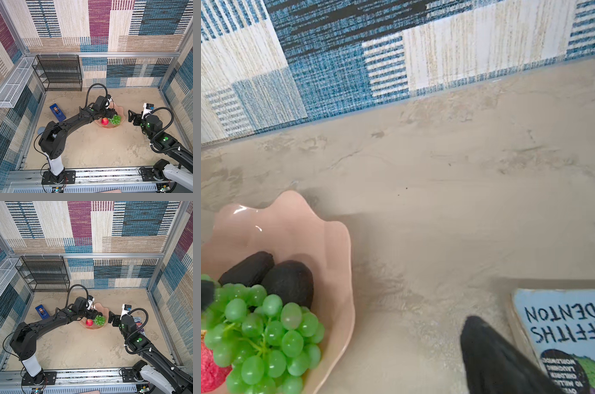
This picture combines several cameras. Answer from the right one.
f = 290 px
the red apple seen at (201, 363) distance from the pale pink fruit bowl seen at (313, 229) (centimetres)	17.4
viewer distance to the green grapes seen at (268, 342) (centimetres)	24.4
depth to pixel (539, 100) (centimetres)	51.1
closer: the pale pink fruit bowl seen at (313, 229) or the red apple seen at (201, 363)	red apple
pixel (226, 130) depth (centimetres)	58.2
